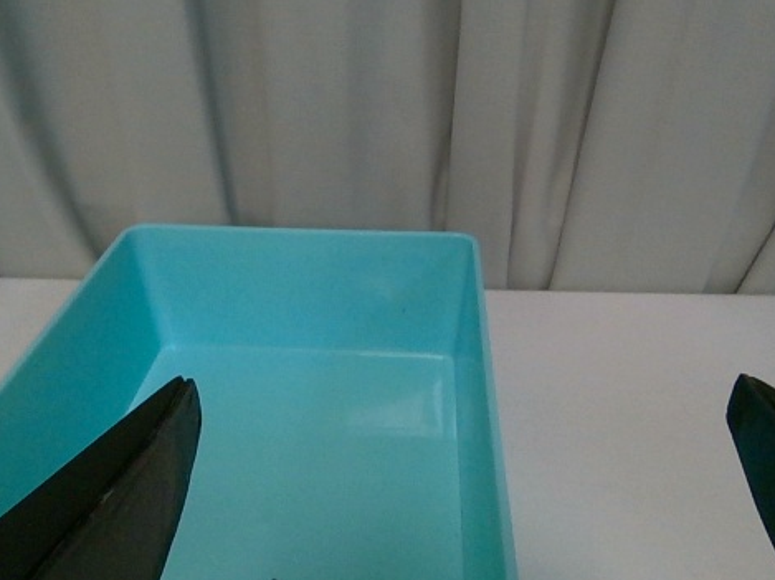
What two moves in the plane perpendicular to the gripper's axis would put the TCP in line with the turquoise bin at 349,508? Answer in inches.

To center the turquoise bin at 349,508 on the tool axis, the gripper moves 1.4 inches to the left and 9.9 inches down.

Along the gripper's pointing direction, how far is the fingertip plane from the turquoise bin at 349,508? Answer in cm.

Approx. 17.4 centimetres.

